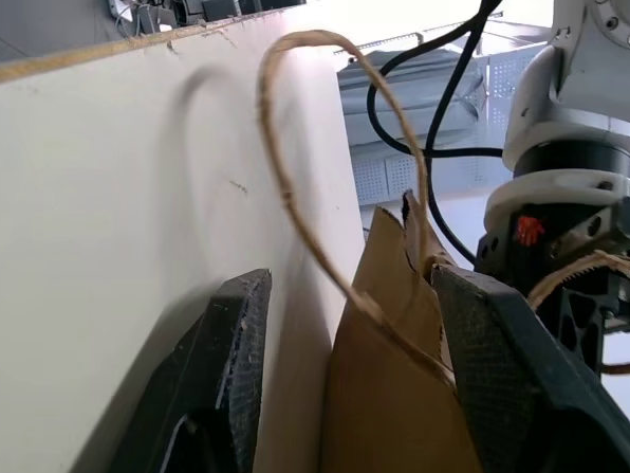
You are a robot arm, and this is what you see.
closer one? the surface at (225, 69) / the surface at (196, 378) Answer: The surface at (196, 378).
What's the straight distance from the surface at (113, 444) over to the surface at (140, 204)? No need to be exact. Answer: 42 millimeters.
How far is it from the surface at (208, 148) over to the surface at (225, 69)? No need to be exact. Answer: 29 millimeters.
